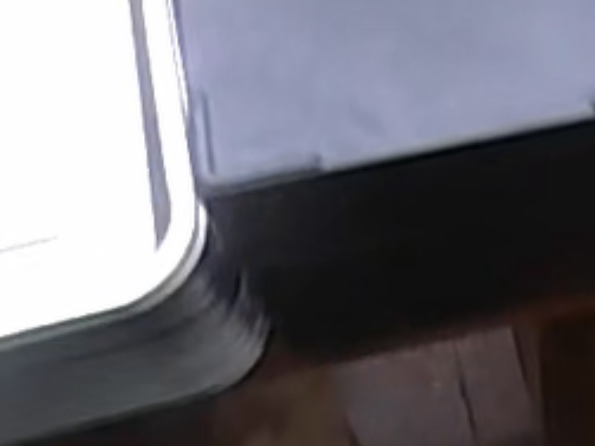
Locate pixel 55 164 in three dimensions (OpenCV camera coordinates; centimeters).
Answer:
(-12.7, -3.1, 70.9)

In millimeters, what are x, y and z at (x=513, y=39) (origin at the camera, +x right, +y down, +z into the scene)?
(91, -77, 546)

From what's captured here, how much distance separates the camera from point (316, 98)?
0.546m

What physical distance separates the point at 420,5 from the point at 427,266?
5.17 inches

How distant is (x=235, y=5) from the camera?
1.891ft

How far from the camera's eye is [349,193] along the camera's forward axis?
617 mm

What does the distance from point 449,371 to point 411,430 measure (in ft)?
0.248

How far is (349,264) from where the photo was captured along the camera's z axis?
0.632m

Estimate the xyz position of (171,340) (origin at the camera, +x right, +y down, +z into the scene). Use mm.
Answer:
(-59, 55, 640)

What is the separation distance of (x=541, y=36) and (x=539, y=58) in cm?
1.1

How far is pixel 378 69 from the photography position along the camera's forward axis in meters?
0.550

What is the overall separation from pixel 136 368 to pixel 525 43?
0.246m

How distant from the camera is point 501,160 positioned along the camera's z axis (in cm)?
60.7

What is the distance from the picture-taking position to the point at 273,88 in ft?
1.803

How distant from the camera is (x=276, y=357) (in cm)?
66.2

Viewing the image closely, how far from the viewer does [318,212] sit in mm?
623

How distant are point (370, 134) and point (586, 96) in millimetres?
89

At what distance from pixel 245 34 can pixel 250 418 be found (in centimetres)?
61.9
